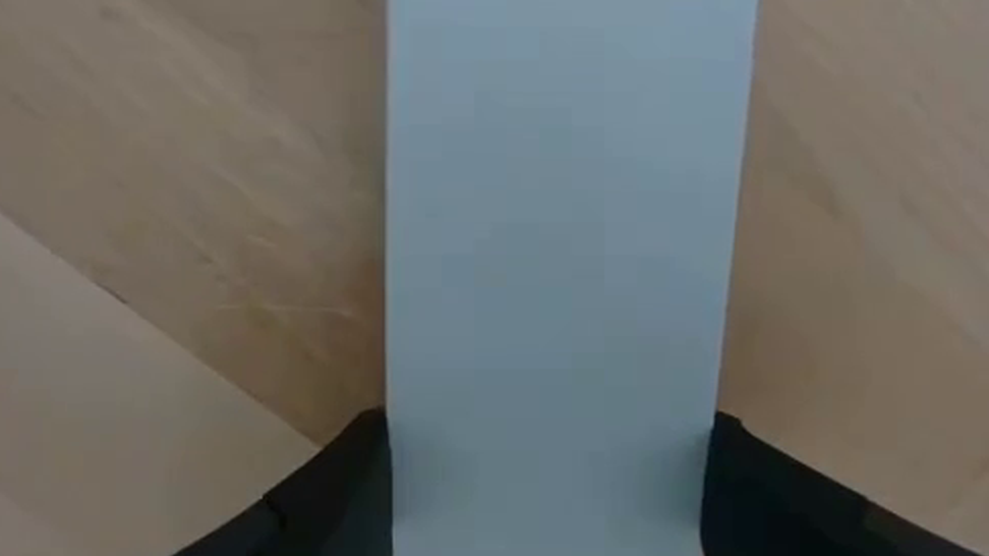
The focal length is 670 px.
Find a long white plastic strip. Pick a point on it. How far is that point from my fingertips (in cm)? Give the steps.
Where the fingertips would meet: pixel (542, 443), depth ≈ 10.9 cm
Long white plastic strip: pixel (570, 64), depth ≈ 9.1 cm
Ahead = object depth − fingertip depth = 9.1 − 10.9 = -1.8 cm
Right of the fingertips ≈ 0.2 cm
Down from the fingertips ≈ -5.5 cm
Total distance = √(ahead² + right² + down²) = √((-1.8)² + 0.2² + (-5.5)²) = 5.8 cm
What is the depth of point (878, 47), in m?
0.110
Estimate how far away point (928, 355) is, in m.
0.119
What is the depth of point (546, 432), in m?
0.099
